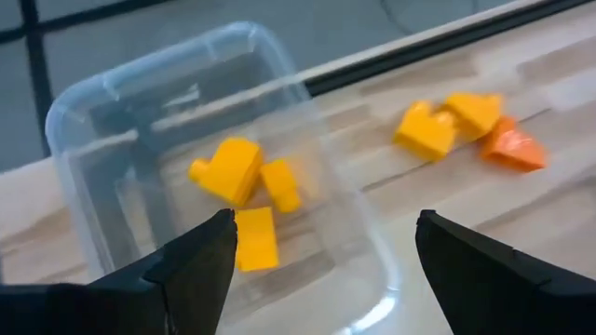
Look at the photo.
1. I need the actual distance from the small yellow block at (276, 171) to the little yellow block at (230, 173), not the on-screen one. I need it in millimetres.
approx. 55 mm
2. Tell me the width of the small yellow block at (276, 171) in the real world. I need it in millimetres.
approx. 32 mm
3. how long the small yellow block at (276, 171) is? I need it in millimetres.
approx. 60 mm
4. Camera-to-little yellow block at (230, 173) range? I need it in millimetres.
approx. 302 mm
5. What's the camera's distance to the small yellow block at (276, 171)? I need it in millimetres.
approx. 337 mm
